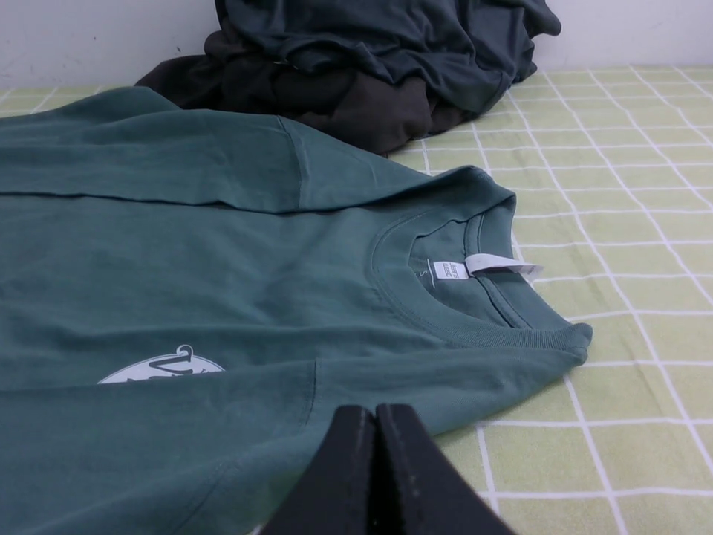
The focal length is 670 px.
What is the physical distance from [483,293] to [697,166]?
250 millimetres

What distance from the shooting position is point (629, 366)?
0.348 m

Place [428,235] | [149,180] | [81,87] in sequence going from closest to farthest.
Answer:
1. [428,235]
2. [149,180]
3. [81,87]

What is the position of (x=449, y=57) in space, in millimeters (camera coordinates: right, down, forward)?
(77, -173, 560)

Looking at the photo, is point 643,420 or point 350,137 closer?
point 643,420

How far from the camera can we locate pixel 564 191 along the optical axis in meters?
0.502

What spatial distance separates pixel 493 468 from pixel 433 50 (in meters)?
0.373

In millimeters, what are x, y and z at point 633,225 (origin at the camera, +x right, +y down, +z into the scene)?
(188, -28, 460)

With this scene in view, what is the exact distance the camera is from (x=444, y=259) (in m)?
0.424

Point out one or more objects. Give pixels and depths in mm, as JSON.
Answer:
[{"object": "collar", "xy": [502, 337], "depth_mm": 359}]

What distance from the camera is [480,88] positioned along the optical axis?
569 millimetres

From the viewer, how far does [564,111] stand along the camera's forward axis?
2.055 ft

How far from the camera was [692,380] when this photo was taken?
0.338 meters

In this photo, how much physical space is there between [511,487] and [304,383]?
4.53 inches

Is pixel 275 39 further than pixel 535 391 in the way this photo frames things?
Yes

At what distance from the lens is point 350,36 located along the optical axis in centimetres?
54.2

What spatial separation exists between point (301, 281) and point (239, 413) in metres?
0.101

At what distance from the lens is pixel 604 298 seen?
1.296 feet
